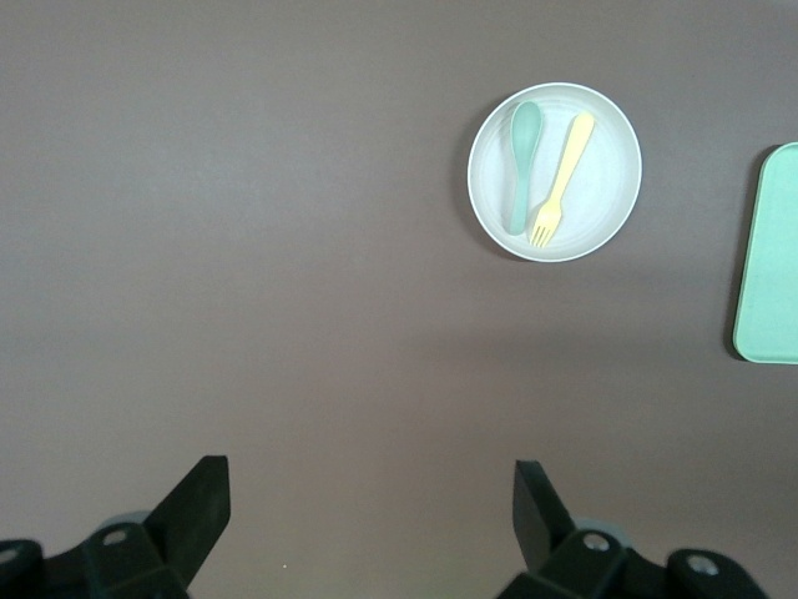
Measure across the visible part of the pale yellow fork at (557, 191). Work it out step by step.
Actual size ~ 16.2 cm
Opposite edges: (538, 246), (586, 111)
Size in the image = sqrt((586 - 538)**2 + (246 - 111)**2) = 143 px
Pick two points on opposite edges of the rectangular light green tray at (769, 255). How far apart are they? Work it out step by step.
Actual size ~ 24.8 cm
Opposite edges: (764, 160), (764, 362)
Size in the image = 362 - 160 = 202 px
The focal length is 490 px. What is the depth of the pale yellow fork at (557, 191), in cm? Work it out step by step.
Distance from the camera = focal length * actual size / size in the image = 490 * 16.2 / 143 = 55.5 cm
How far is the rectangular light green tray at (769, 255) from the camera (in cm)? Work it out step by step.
Distance from the camera = focal length * actual size / size in the image = 490 * 24.8 / 202 = 60.2 cm
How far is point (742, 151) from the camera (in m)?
0.567
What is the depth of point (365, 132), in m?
0.561
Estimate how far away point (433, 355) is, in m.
0.606
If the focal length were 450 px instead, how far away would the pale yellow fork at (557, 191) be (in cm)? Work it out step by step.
Distance from the camera = focal length * actual size / size in the image = 450 * 16.2 / 143 = 51.0 cm
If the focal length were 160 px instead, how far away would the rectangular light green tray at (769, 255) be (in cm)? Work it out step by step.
Distance from the camera = focal length * actual size / size in the image = 160 * 24.8 / 202 = 19.6 cm
